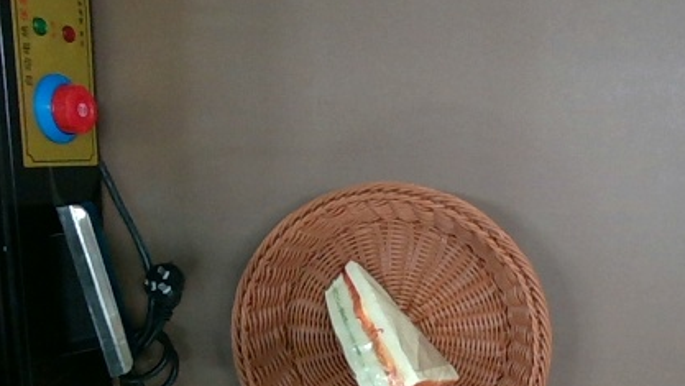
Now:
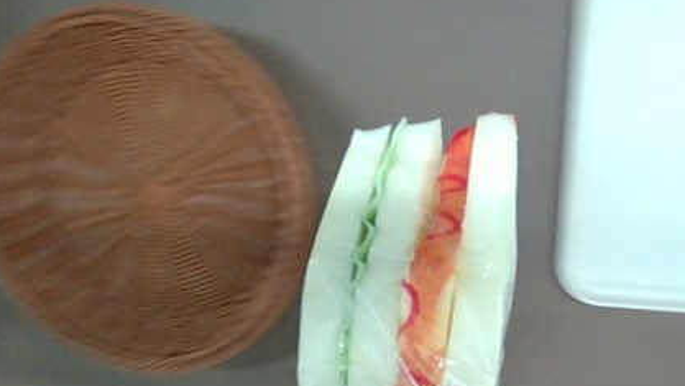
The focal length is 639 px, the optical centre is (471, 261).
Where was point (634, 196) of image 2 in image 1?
out of view
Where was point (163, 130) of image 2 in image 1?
[401, 277]
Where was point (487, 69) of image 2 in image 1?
out of view
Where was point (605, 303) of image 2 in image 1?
out of view
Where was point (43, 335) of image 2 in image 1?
out of view
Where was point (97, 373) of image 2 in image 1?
out of view
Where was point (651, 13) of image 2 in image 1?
out of view
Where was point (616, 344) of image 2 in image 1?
out of view
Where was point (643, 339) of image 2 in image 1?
out of view
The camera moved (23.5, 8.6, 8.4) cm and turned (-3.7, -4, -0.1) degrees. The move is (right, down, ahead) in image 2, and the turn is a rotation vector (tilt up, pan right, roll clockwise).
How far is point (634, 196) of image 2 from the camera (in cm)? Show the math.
In image 1: out of view, so can't triangulate
Depth by eye ~ 51.0 cm
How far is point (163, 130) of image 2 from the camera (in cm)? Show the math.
In image 1: (401, 277)
Lens distortion: small
Corrected for the turn = (401, 277) rotated by (3.7, 4, 0.1) degrees = (446, 236)
Disparity in x = 446 - 163 = 283 px
Pixels from centre = 446 - 471 = -25 px
Depth = (focal length * move right - pixels from centre * move ahead) / disparity = (639 * 23.5 - (-25) * 8.4) / 283 = (15016.5 - (-210)) / 283 = 15226.5 / 283 = 53.8 cm
